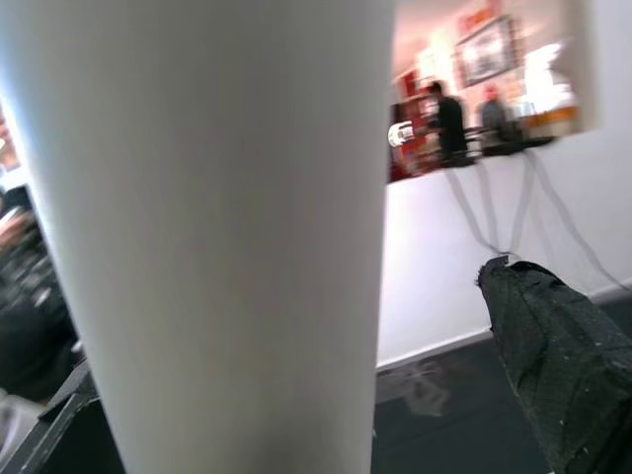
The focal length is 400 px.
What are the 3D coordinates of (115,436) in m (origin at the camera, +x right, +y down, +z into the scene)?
(-0.034, 0.034, 0.066)

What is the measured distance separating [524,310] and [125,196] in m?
0.073

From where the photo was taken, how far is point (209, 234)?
4.6 centimetres

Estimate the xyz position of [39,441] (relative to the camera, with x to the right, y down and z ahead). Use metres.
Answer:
(-0.044, 0.033, 0.063)

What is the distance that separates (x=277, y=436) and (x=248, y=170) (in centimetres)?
4.0

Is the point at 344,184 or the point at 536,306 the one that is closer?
the point at 344,184

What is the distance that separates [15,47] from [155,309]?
32 millimetres

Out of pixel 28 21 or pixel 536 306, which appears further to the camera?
pixel 536 306

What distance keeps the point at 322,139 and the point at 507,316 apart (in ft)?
0.200

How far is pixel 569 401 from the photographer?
6.5 cm

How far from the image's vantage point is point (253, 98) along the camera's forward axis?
4.2cm

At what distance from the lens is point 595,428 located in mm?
61

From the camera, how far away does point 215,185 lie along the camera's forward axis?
0.044 meters

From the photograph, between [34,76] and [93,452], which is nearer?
[34,76]

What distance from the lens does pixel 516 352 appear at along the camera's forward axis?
0.256ft

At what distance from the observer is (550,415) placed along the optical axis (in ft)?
0.227

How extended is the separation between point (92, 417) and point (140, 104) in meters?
0.052

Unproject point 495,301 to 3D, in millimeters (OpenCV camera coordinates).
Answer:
(40, 15, 88)

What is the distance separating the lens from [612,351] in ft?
0.198

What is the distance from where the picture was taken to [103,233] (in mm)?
48
